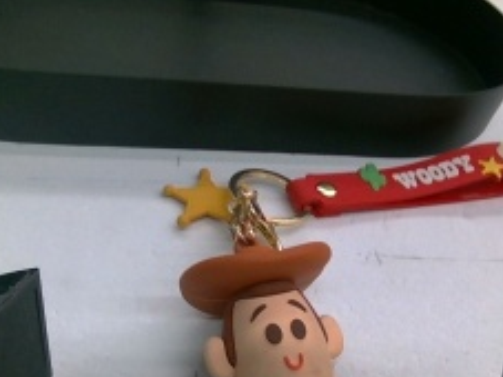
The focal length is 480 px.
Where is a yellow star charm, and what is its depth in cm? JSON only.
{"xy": [207, 198], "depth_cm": 16.9}
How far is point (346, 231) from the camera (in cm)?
17.1
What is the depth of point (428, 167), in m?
0.186
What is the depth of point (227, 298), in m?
0.124
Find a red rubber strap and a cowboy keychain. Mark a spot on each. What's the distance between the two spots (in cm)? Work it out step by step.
Red rubber strap: at (484, 169), depth ≈ 18.3 cm
Cowboy keychain: at (275, 349), depth ≈ 11.2 cm
Difference in the image plane ≈ 10.3 cm
Depth difference = 18.3 - 11.2 = 7.1 cm
Total distance = √(difference in the image plane² + depth difference²) = √(10.3² + 7.1²) = 12.5 cm
